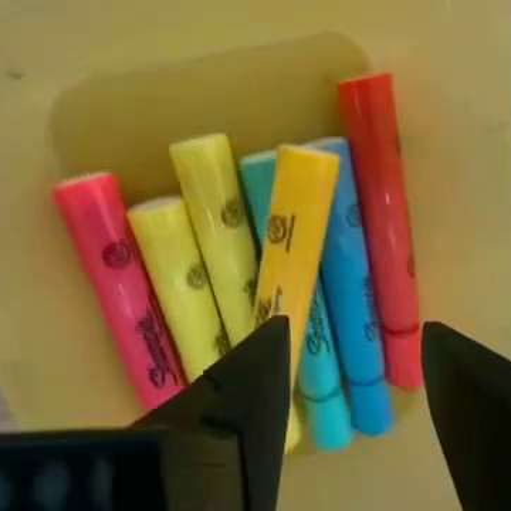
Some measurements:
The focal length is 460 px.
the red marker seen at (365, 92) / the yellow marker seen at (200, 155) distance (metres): 0.05
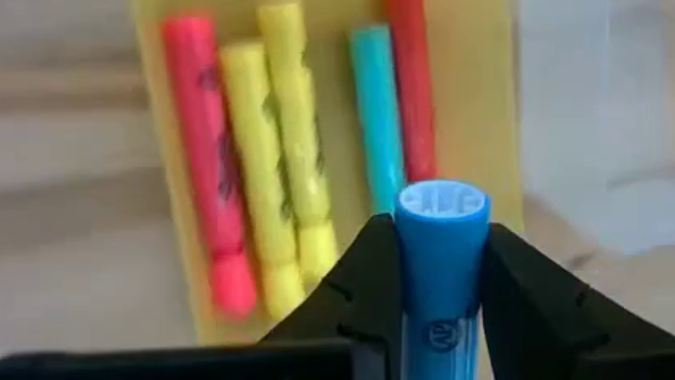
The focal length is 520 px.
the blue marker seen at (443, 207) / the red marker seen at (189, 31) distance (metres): 0.14
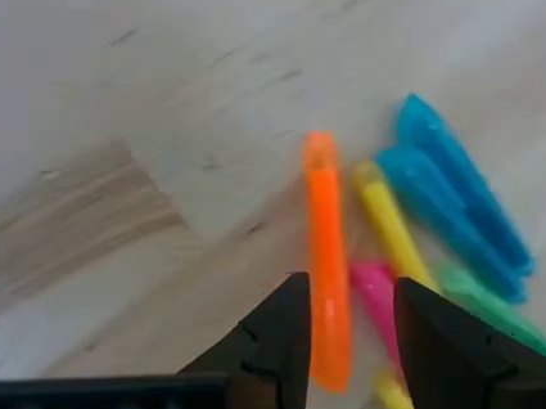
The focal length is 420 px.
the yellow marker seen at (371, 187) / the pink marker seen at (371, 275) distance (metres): 0.03
